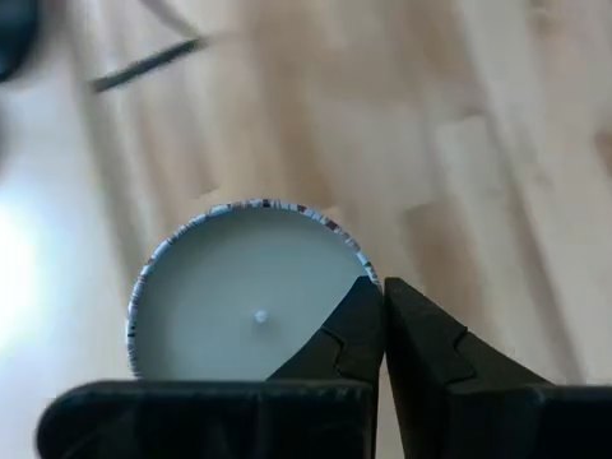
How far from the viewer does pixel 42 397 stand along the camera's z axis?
394 mm

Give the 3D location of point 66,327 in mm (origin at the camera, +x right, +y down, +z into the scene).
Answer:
(-213, 88, 388)

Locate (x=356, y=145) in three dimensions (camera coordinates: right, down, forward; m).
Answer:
(0.039, -0.064, 0.314)

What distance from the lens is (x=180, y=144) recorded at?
0.361 meters

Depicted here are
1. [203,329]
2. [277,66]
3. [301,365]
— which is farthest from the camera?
[277,66]

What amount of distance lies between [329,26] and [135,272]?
26.0 centimetres

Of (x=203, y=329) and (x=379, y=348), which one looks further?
(x=203, y=329)

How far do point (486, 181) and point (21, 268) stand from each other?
0.416 meters

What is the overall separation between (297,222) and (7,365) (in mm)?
423

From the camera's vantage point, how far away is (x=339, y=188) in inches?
12.45

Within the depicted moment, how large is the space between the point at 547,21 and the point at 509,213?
0.138 m

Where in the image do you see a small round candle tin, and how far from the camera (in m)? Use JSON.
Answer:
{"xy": [240, 306], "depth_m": 0.111}

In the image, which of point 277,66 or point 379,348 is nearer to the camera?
point 379,348

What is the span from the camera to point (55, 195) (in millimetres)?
398

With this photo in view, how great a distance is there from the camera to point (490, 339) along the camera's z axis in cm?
27.8

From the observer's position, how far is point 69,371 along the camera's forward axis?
38.6 centimetres

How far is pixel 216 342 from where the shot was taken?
4.30 inches

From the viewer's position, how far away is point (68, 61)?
401 millimetres
